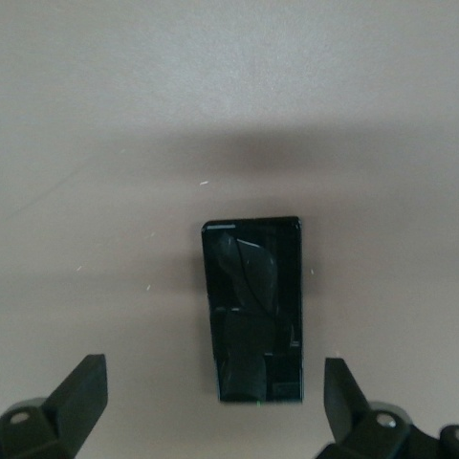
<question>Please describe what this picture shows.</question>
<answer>A dark phone with a glossy, reflective front lies on a plain greyish-beige surface, with two black gripper fingers visible at the lower corners.</answer>
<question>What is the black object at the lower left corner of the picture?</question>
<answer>A gripper finger</answer>
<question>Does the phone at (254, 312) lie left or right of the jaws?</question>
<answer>right</answer>
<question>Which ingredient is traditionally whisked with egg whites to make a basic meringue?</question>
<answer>Sugar</answer>
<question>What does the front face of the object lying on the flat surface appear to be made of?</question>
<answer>It appears to be made of smooth, glossy glass.</answer>
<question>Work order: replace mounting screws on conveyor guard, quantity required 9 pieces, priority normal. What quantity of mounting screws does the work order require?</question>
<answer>9 pieces</answer>
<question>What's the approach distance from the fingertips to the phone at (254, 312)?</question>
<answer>11.7 cm</answer>
